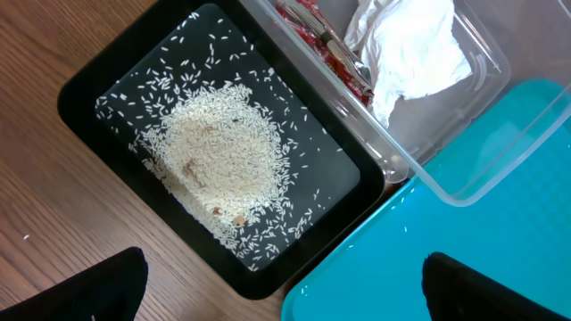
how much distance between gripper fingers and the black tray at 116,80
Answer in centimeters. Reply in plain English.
The straight-line distance between the gripper tips and the black tray at 116,80 is 28.2 centimeters.
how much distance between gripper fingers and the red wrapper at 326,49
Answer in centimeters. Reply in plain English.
The straight-line distance between the gripper tips and the red wrapper at 326,49 is 21.5 centimeters.
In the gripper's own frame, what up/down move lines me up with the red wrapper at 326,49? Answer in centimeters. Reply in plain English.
For the arm to point straight at the red wrapper at 326,49, its up/down shift in the gripper frame is 4.8 centimeters up.
